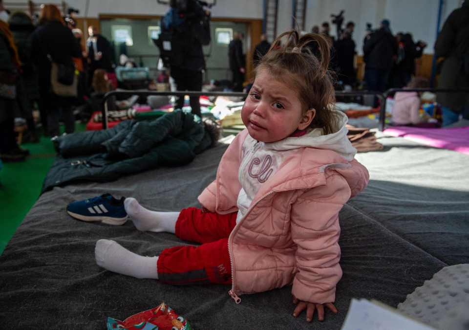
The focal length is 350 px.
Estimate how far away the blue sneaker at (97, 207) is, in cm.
150.2
